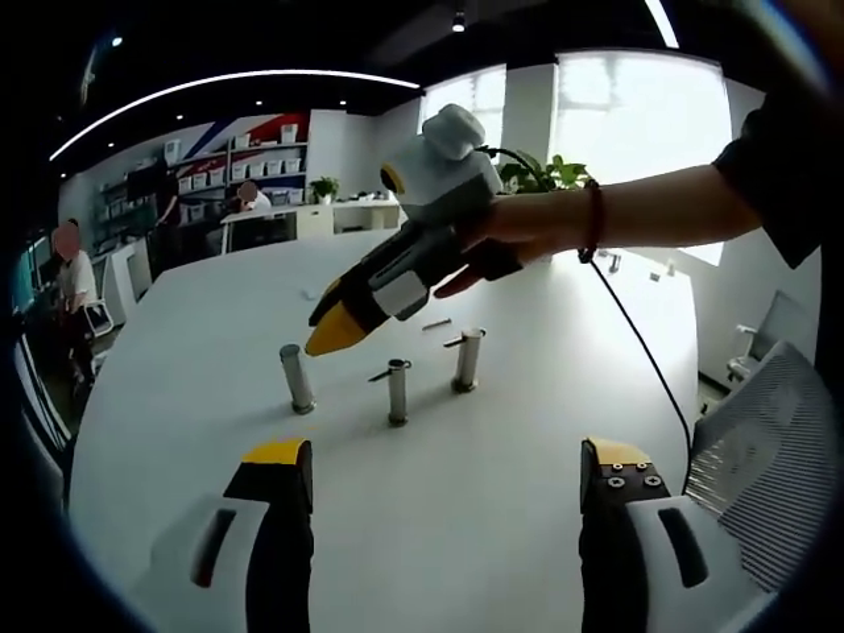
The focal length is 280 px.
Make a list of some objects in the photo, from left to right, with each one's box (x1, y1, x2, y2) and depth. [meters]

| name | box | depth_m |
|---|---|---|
| white storage bin | [231, 164, 247, 181] | 3.444 |
| white storage bin | [248, 161, 265, 178] | 3.671 |
| metal cylinder | [280, 344, 315, 414] | 0.229 |
| white storage bin | [281, 124, 298, 144] | 3.783 |
| white storage bin | [287, 189, 303, 204] | 4.359 |
| green potted plant | [310, 177, 339, 204] | 2.952 |
| metal cylinder | [388, 359, 409, 426] | 0.234 |
| metal cylinder | [452, 328, 485, 393] | 0.284 |
| green potted plant | [498, 150, 589, 194] | 0.745 |

